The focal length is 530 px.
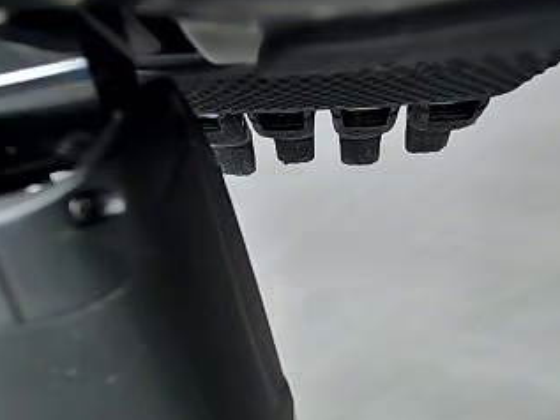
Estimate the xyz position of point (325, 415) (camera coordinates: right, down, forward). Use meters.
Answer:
(0.049, 0.222, 0.552)

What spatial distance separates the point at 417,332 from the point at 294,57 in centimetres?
50.0

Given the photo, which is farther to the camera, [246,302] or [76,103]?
[246,302]

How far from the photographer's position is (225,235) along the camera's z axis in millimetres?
70

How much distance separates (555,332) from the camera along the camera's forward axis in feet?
1.53

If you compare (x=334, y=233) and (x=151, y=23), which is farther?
(x=334, y=233)

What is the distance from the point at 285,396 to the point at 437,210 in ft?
1.50

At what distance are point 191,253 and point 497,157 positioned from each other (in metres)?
0.49

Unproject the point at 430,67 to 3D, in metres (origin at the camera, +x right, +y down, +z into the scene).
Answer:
(0.017, -0.016, 0.063)

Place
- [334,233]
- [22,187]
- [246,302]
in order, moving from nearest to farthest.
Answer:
[22,187]
[246,302]
[334,233]

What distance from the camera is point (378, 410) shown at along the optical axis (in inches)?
20.82

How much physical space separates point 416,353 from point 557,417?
0.459 ft

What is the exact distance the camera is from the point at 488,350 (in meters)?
0.49

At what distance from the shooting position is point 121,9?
0.05 meters

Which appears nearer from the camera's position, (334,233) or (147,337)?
(147,337)

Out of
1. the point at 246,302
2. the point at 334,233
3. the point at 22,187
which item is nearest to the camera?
the point at 22,187

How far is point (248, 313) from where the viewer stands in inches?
2.88

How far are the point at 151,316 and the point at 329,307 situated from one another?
0.52 metres

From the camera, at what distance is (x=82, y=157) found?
5.4 cm

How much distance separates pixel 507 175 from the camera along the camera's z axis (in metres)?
0.49

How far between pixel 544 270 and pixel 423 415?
0.608ft

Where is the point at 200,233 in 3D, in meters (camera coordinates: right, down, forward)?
(-0.009, 0.003, 0.063)

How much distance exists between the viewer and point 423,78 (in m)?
0.07
